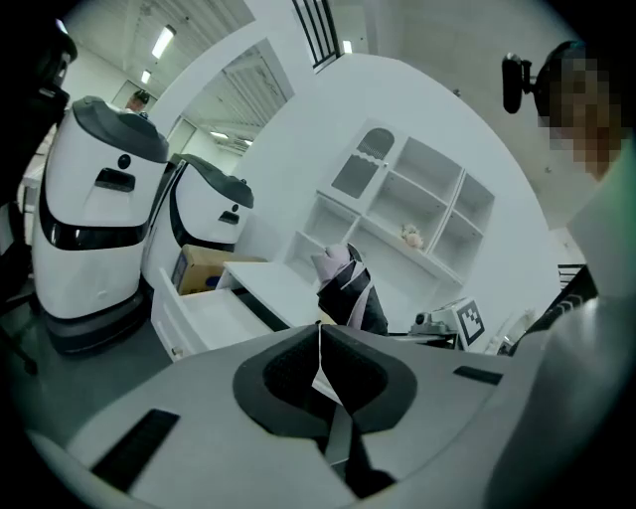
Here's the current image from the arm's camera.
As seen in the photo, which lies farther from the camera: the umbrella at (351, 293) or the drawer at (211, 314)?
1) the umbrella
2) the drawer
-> 2) the drawer
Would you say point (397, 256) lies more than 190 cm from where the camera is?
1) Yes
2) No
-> 2) No
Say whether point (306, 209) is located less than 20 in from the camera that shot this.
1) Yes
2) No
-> 2) No
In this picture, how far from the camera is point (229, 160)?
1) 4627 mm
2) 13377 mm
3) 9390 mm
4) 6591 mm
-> 1) 4627 mm
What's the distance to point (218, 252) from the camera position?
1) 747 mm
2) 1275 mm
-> 1) 747 mm
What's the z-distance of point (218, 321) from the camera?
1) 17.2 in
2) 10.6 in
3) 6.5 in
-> 1) 17.2 in
